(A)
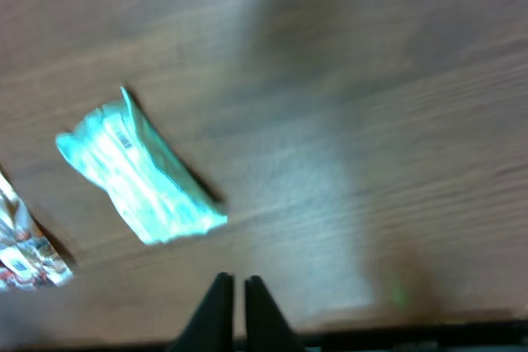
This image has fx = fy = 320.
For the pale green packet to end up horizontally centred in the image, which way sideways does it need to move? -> right
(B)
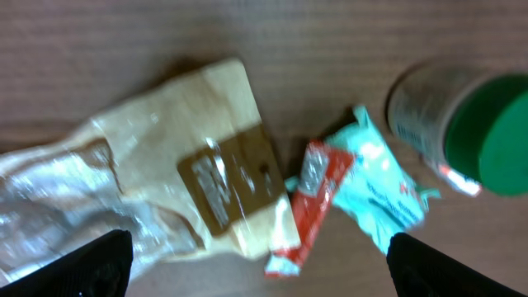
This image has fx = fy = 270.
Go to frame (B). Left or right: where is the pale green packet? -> right
